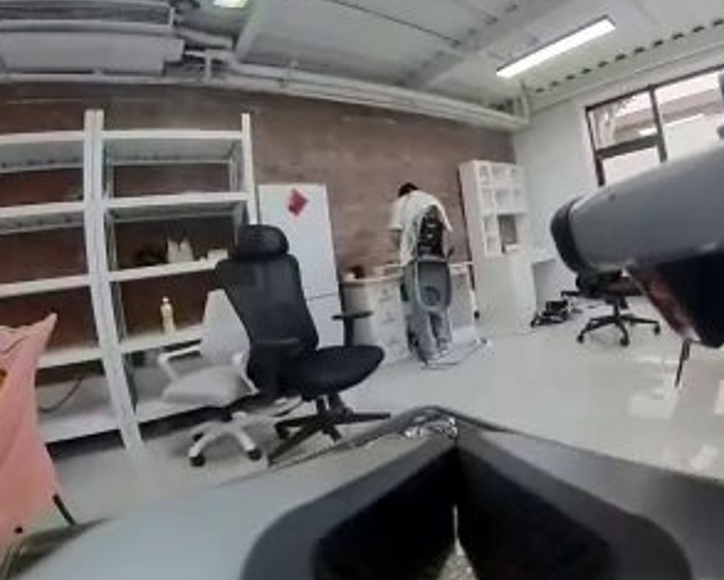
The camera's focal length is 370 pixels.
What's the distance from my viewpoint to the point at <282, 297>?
1.84 meters
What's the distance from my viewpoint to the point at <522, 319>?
3.41 meters
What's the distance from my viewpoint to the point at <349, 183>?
3.13 meters
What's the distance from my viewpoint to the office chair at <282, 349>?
1.41 meters
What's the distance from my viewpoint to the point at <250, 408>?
2.08 meters
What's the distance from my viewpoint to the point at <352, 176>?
3.15 meters
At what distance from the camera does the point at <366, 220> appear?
3.21 meters
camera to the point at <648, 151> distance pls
3.06 meters
